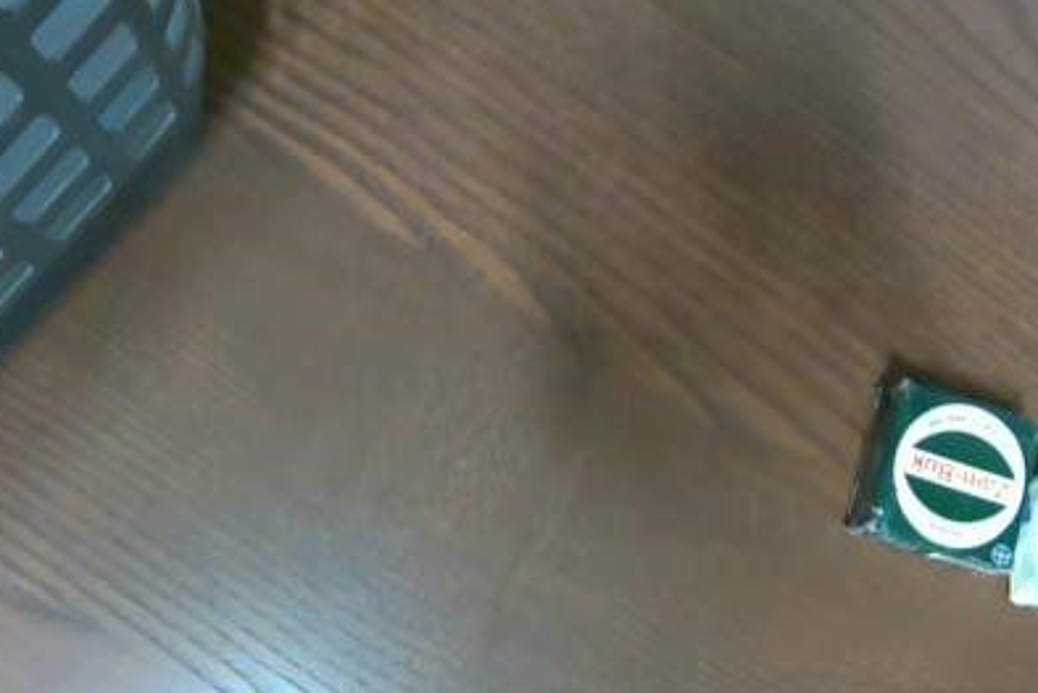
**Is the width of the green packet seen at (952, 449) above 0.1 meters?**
no

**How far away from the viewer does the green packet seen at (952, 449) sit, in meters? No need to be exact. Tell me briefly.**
The green packet seen at (952, 449) sits about 0.33 meters away.

